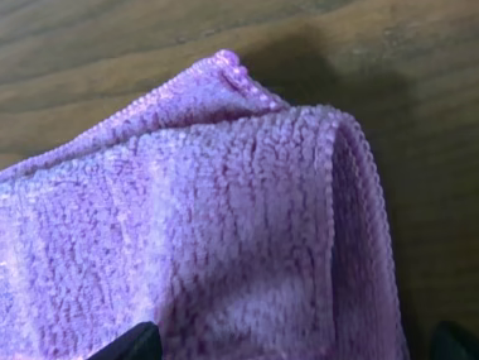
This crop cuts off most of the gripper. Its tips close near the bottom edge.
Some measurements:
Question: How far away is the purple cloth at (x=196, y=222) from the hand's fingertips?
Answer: The gap is 38 millimeters.

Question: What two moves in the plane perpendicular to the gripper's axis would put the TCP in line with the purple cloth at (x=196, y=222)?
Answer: Shift 23 millimeters left and 26 millimeters up.

